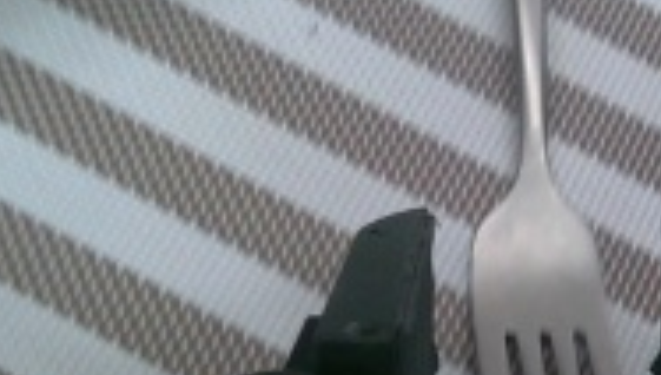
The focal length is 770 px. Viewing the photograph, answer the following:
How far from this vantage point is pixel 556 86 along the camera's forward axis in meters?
0.14

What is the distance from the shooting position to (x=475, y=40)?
14.4cm

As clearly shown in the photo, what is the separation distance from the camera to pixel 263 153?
14.0 cm

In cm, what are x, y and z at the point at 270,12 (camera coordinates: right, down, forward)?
(-1.0, -3.2, 14.8)

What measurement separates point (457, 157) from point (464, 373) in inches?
1.51

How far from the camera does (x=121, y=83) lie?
5.71 inches

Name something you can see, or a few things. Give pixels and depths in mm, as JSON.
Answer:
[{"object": "placemat", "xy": [93, 160], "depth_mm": 141}]

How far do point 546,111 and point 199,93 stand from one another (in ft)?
0.20

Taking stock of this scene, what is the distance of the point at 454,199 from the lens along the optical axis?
0.444 ft

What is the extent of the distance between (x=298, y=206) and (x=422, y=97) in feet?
0.10

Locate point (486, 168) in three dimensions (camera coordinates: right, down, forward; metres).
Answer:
(0.028, -0.004, 0.137)

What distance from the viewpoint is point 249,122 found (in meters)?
0.14

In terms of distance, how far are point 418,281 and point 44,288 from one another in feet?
0.25

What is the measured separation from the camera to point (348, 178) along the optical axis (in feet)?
0.45

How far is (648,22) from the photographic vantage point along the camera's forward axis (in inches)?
5.64
